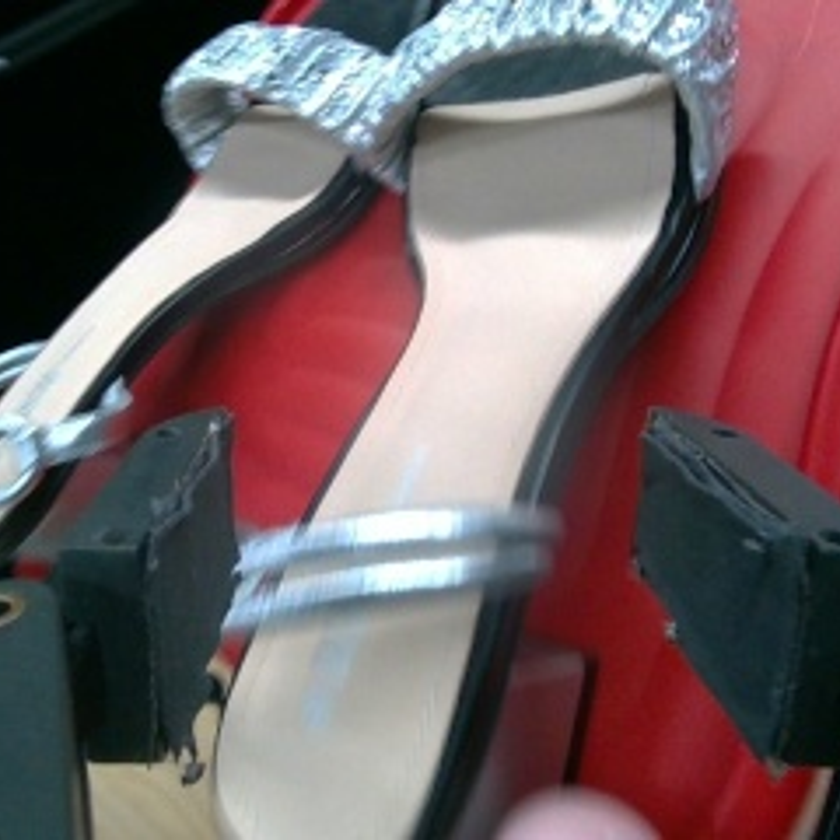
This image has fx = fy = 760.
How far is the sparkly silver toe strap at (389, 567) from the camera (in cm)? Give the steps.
Physical span ≈ 1.9 cm
Edge pixels: (382, 516), (394, 595)
Span in pixels = √((394 - 382)² + (595 - 516)²) = 80 px
Depth = focal length · physical span / span in pixels = 760 · 1.9 / 80 = 18.1 cm
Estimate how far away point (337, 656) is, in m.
0.180
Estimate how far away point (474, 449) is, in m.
0.185
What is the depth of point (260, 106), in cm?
28.0
